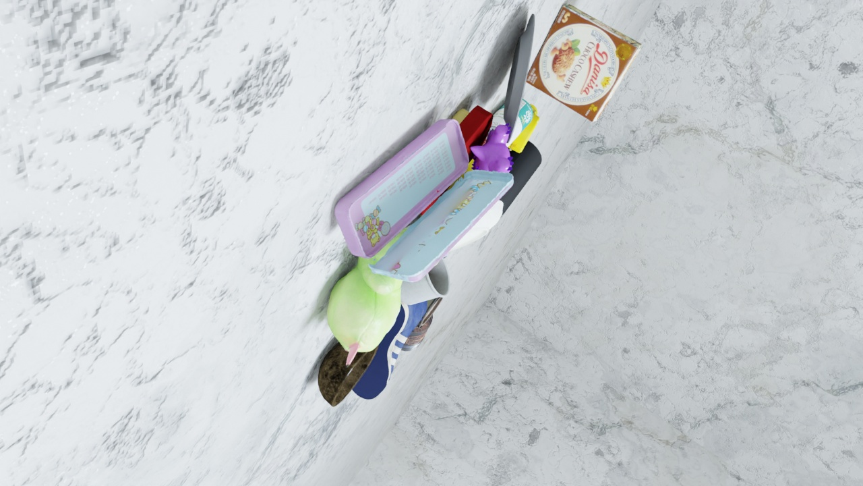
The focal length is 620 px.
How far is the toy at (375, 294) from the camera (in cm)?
81.0
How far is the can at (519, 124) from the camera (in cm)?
104.3
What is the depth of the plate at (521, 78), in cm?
87.5
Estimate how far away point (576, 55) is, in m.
1.042
